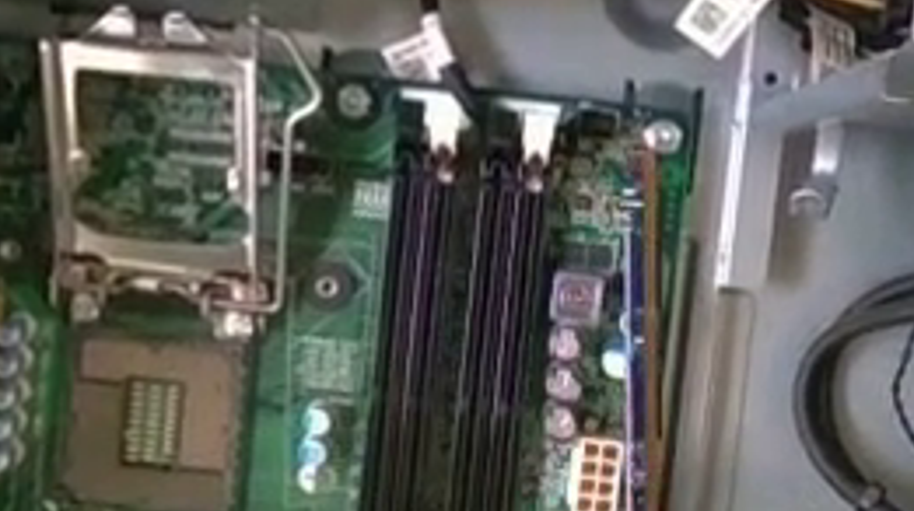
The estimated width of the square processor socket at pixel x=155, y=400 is 0.040 metres.
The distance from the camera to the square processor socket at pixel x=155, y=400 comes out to 0.325 metres.
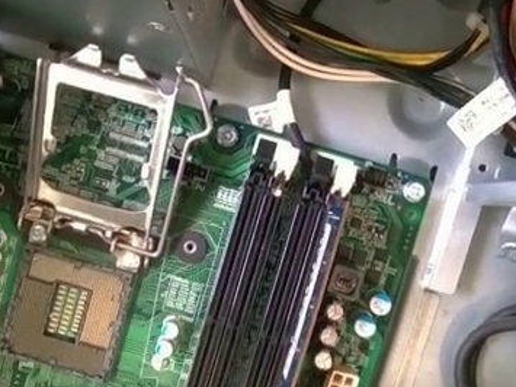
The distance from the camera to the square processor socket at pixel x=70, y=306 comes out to 0.216 metres.
